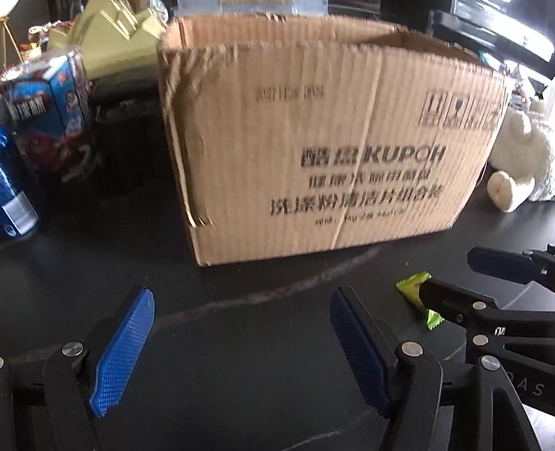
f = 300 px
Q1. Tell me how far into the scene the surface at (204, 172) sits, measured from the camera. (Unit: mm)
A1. 145 millimeters.

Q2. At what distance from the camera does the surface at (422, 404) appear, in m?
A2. 0.056 meters.

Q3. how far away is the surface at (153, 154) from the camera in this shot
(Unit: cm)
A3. 28.4 centimeters.

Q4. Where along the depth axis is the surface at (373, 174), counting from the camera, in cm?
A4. 17.1 centimeters.

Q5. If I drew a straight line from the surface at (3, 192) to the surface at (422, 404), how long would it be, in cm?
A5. 29.6 centimeters.

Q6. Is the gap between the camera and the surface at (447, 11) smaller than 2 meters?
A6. Yes.

